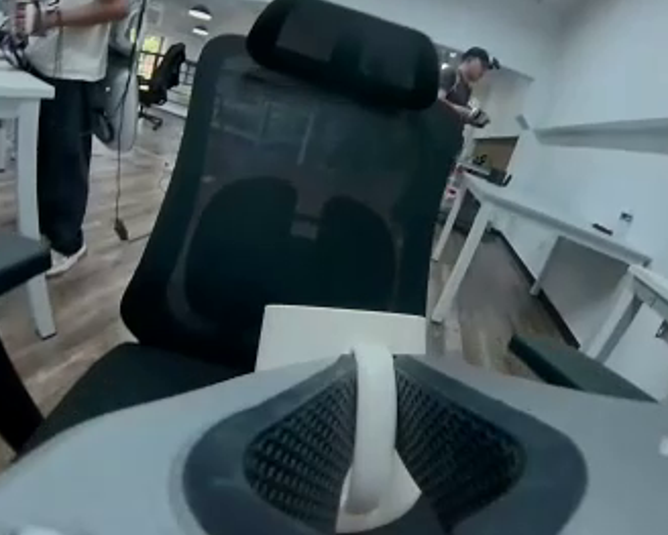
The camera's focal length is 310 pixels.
the white handle at pixel (369, 432) to the surface at (603, 145) dist = 2.71 m.
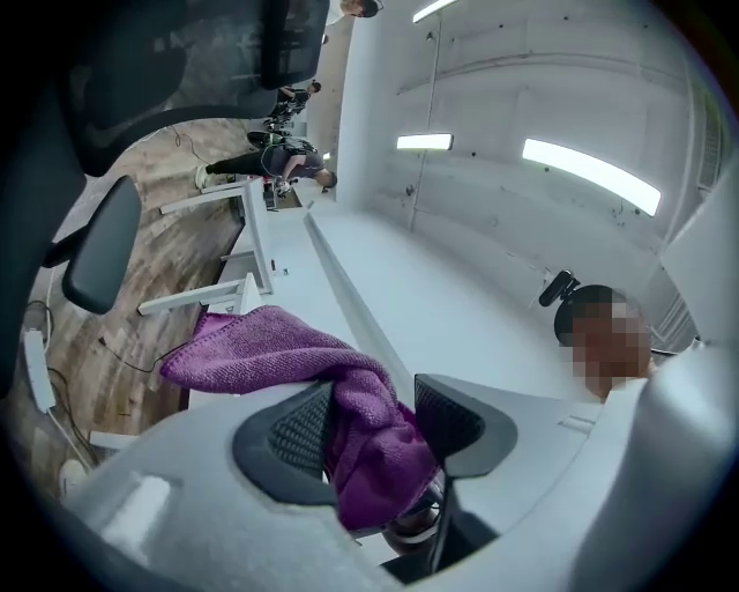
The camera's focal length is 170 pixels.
the surface at (390, 214) to the surface at (418, 256) dist = 1.80 m.
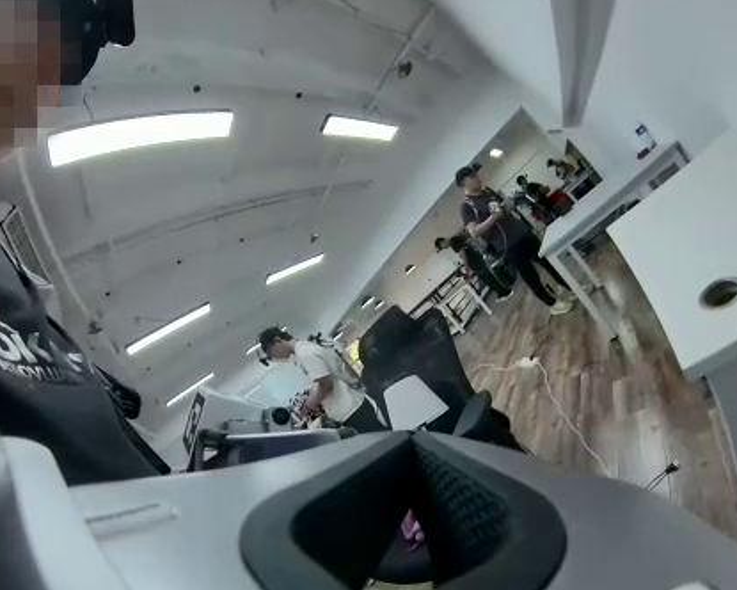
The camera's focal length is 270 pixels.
the black chair at pixel (418, 359) to the surface at (281, 210) dist = 3.74 m.
